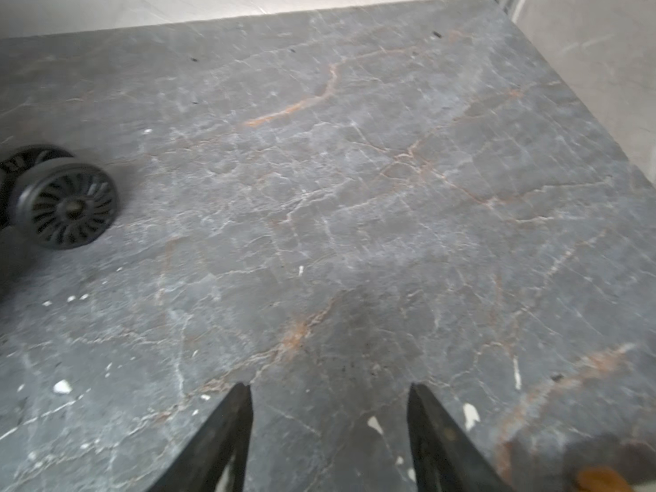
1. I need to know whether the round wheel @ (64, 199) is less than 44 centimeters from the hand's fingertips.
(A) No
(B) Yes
(B) Yes
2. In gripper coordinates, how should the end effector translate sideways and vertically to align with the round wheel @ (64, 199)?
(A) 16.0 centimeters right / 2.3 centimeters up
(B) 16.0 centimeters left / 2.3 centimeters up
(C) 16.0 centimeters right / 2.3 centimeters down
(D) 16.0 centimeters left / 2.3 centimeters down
(B) 16.0 centimeters left / 2.3 centimeters up
